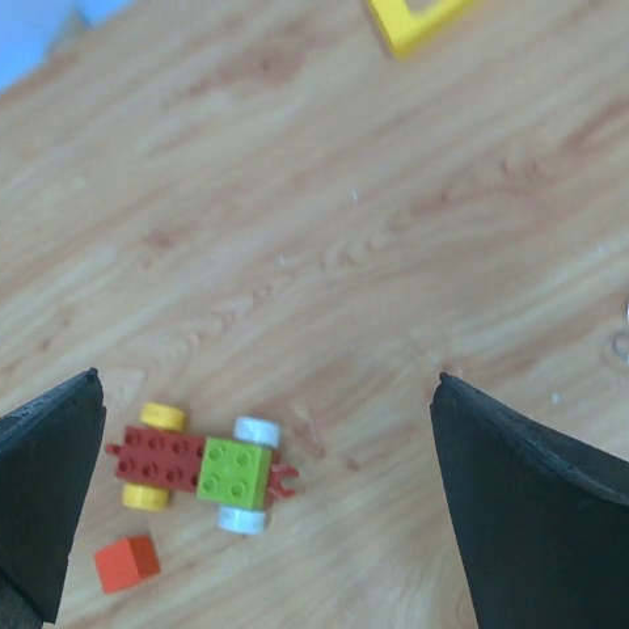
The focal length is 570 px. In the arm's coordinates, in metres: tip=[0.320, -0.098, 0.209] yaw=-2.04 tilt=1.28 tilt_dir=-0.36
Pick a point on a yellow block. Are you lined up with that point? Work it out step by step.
Yellow block: pixel (408, 26)
Where the gripper would land if lowered vertically: (379, 470)
Error right in the picture ~ 0.041 m
Error up in the picture ~ 0.293 m
Picture right, in the arm's axes = (cos(yaw), sin(yaw)) = (cos(-2.04), sin(-2.04)) = (-0.452, -0.892)
Picture up, in the arm's axes = (-sin(yaw), cos(yaw)) = (0.892, -0.452)
Move = error right * picture right + error up * picture up = 0.041 * (-0.452, -0.892) + 0.293 * (0.892, -0.452) = (0.243, -0.169) m
Target = tip + move = (0.320, -0.098) + (0.243, -0.169) = (0.563, -0.267) m
Length of the move = sqrt(0.243**2 + (-0.169)**2) = 0.296 m
Lined up (within 0.02 m)? 0.296 >= 0.02, so no
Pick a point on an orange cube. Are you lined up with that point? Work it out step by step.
Orange cube: pixel (126, 562)
Where the gripper would land if lowered vertically: (379, 470)
Error right in the picture ~ -0.145 m
Error up in the picture ~ -0.051 m
Picture right, in the arm's axes = (cos(yaw), sin(yaw)) = (cos(-2.04), sin(-2.04)) = (-0.452, -0.892)
Picture up, in the arm's axes = (-sin(yaw), cos(yaw)) = (0.892, -0.452)
Move = error right * picture right + error up * picture up = -0.145 * (-0.452, -0.892) + (-0.051) * (0.892, -0.452) = (0.020, 0.152) m
Target = tip + move = (0.320, -0.098) + (0.020, 0.152) = (0.340, 0.054) m
Length of the move = sqrt(0.020**2 + 0.152**2) = 0.153 m
Lined up (within 0.02 m)? 0.153 >= 0.02, so no
